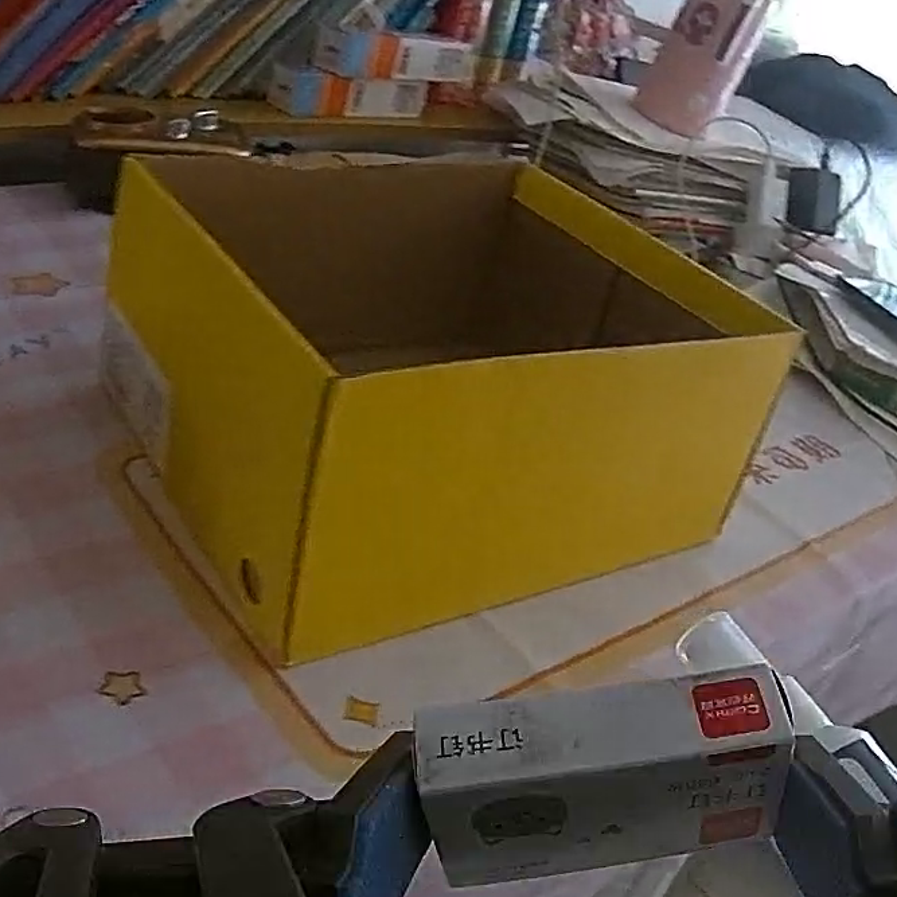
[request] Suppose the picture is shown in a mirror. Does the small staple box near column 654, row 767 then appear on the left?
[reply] yes
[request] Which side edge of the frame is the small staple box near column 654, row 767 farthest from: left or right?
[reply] left
